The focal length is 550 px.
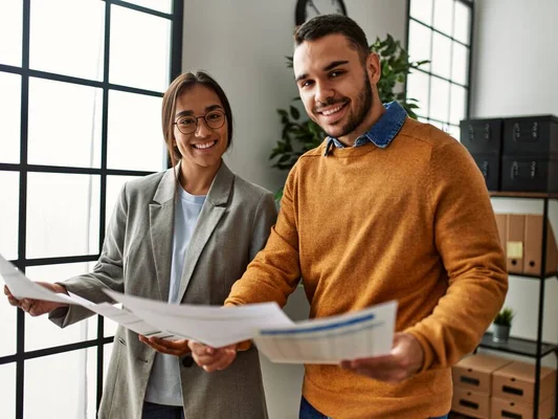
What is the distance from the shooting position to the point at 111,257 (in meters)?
1.52

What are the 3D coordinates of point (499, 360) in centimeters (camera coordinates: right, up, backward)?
(141, -97, -348)

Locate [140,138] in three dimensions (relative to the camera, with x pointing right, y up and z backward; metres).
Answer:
(-0.52, 0.26, -2.05)

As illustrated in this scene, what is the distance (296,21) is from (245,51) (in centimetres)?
39

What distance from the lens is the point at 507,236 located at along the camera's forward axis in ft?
10.5

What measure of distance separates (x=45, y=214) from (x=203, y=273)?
727 mm

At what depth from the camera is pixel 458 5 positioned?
391cm

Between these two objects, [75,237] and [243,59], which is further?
[243,59]

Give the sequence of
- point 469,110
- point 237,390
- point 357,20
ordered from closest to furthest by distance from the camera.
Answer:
point 237,390
point 357,20
point 469,110

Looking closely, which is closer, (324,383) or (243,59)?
(324,383)

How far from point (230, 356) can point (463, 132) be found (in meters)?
2.82

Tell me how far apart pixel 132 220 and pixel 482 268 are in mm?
925

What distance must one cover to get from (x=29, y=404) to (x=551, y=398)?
2935 millimetres

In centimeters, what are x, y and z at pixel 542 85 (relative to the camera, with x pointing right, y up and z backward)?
(178, 84, -366)

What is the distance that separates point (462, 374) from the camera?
3.32 meters

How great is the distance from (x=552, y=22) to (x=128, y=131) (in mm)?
3018

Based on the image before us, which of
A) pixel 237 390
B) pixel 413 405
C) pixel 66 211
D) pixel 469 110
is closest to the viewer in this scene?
pixel 413 405

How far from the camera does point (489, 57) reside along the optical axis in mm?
3980

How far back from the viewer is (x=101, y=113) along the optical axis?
1910 mm

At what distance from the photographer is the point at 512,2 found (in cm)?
385

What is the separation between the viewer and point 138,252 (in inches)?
56.1

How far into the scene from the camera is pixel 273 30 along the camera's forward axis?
2.42 m

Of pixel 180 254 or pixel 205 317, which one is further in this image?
pixel 180 254
